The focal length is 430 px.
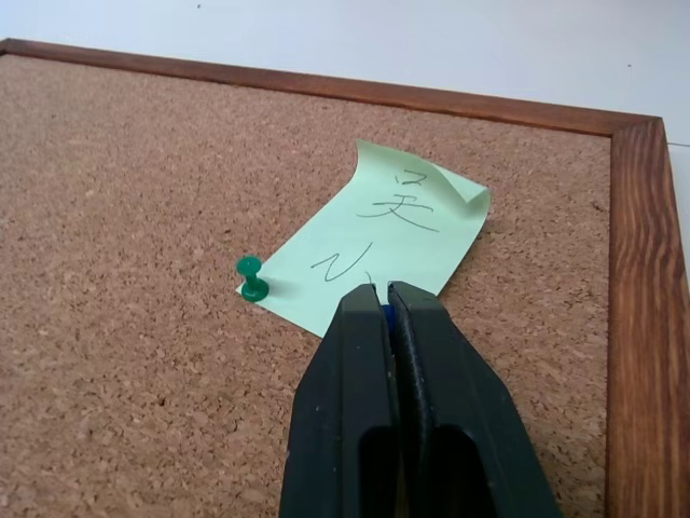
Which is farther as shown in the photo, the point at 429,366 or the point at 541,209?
the point at 541,209

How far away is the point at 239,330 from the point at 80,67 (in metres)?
0.231

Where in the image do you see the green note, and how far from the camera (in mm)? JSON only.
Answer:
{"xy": [378, 245], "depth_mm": 128}

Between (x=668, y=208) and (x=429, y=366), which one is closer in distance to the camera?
(x=429, y=366)

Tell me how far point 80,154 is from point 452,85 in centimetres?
18.1

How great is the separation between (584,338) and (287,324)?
75 millimetres

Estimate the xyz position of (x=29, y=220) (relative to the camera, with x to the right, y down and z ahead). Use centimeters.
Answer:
(-11.0, -1.5, 15.0)

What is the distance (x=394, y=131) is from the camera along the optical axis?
6.90 inches

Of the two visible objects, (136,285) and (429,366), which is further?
(136,285)

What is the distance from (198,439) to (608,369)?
0.094 metres

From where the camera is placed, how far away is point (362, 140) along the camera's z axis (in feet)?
0.528

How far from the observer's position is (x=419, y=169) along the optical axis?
0.144m

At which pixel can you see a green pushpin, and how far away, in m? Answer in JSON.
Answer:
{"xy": [253, 277], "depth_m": 0.114}

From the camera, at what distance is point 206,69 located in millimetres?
228

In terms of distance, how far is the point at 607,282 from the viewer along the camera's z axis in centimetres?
11.4

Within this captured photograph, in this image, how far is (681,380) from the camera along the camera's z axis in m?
0.092

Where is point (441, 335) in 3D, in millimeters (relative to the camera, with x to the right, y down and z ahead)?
(19, 14, 77)

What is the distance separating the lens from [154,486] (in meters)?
0.086

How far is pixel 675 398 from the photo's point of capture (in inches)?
3.50
